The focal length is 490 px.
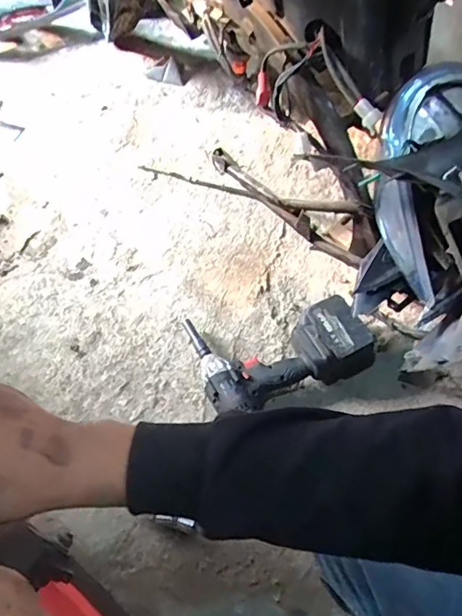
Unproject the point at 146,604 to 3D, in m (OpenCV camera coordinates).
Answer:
(-0.115, 0.401, 0.661)

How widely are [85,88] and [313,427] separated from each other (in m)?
1.153

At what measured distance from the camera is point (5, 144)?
1.118m

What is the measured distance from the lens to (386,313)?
2.802 feet

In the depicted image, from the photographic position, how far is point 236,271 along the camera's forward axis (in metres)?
0.914

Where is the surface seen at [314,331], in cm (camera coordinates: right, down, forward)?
(13.2, 3.7, 76.6)

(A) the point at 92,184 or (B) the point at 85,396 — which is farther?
(A) the point at 92,184

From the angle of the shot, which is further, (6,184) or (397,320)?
(6,184)

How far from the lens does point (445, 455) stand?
0.897ft

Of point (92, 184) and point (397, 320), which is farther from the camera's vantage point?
point (92, 184)

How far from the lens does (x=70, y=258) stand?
94.9 cm

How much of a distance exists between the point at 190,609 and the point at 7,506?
50.5 cm

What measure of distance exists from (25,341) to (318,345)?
50.9 centimetres

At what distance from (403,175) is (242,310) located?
0.404 meters

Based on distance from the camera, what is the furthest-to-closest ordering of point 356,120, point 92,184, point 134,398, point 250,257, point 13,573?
point 92,184 → point 250,257 → point 134,398 → point 356,120 → point 13,573

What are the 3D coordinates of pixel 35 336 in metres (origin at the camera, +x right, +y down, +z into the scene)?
(-0.347, 0.051, 0.865)

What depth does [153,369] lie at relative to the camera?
2.702ft

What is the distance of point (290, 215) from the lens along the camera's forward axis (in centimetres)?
78.8

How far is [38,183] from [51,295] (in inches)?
11.74

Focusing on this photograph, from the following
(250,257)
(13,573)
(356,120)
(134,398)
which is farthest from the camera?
(250,257)

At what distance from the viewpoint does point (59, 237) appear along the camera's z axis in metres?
0.979

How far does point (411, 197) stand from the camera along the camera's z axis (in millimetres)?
628

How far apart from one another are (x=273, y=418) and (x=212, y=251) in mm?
668
